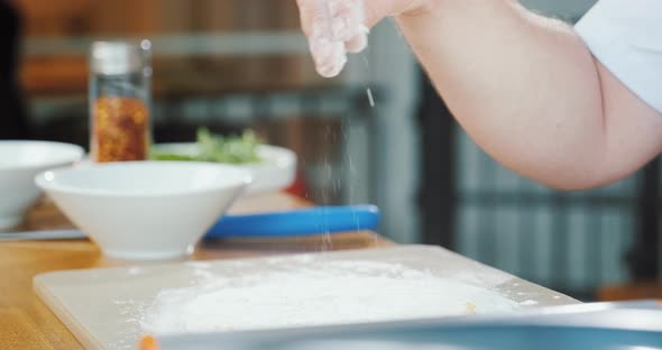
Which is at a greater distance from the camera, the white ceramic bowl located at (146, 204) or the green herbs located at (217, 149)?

The green herbs.

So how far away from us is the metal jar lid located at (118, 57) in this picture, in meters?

Roughly 1.512 meters.

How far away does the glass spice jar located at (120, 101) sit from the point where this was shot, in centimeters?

Roughly 149.8 centimeters.

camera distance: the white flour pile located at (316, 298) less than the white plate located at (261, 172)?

Yes.

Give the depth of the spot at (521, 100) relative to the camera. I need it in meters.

Roughly 1.287 meters.

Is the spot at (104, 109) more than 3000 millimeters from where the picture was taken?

No.

